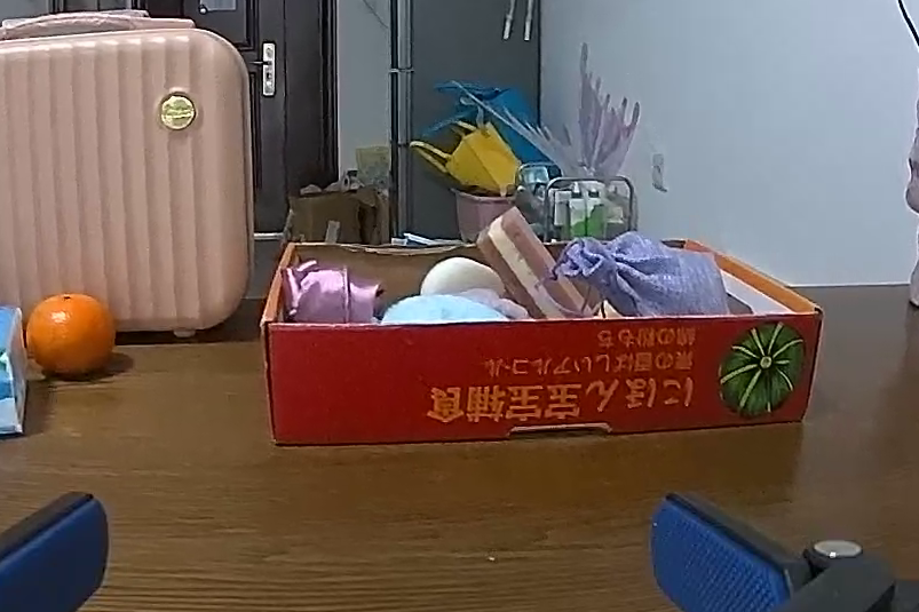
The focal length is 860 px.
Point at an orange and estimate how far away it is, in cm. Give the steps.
Location: (66, 333)
Opposite edges: (70, 293), (70, 379)
Apparent size = 379 − 293 = 86 px
True size ≈ 5.9 cm
Depth = focal length × true size ÷ apparent size = 860 × 5.9 ÷ 86 = 59.0 cm
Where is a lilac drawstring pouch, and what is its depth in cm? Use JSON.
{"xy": [638, 275], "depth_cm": 48.2}
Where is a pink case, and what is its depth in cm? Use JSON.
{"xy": [62, 179], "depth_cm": 60.4}
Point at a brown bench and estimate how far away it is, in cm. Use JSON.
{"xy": [445, 530], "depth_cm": 37.9}
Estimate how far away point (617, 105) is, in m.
2.326
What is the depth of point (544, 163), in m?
2.609
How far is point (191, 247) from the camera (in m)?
0.628
